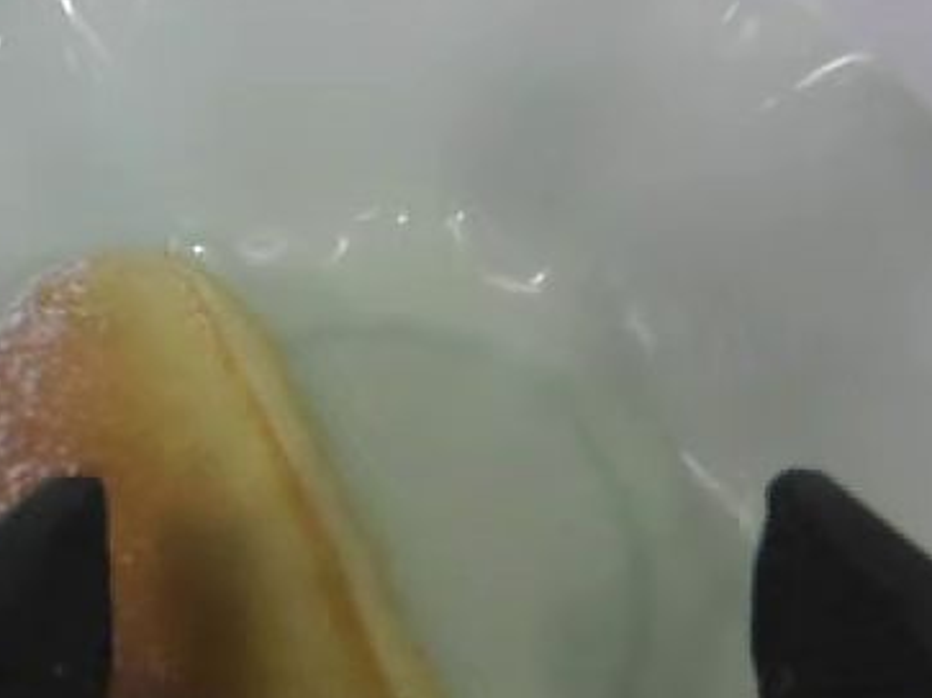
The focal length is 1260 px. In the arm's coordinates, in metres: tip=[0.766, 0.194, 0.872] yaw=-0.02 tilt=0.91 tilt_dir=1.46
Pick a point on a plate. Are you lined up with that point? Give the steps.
Plate: at (925, 324)
Spot straight below the gripper: (386, 666)
Offset right in the picture ≈ 0.090 m
Offset up in the picture ≈ 0.061 m
Picture right, in the arm's axes = (cos(yaw), sin(yaw)) = (cos(-0.02), sin(-0.02)) = (1.000, -0.020)
Picture up, in the arm's axes = (-sin(yaw), cos(yaw)) = (0.020, 1.000)
Move = offset right · picture right + offset up · picture up = 0.090 · (1.000, -0.020) + 0.061 · (0.020, 1.000) = (0.091, 0.059) m
Goal = tip + move = (0.766, 0.194) + (0.091, 0.059) = (0.857, 0.253) m
Distance to move = √(0.091² + 0.059²) = 0.108 m
Lined up (within 0.02 m)? 0.108 ≥ 0.02, so no
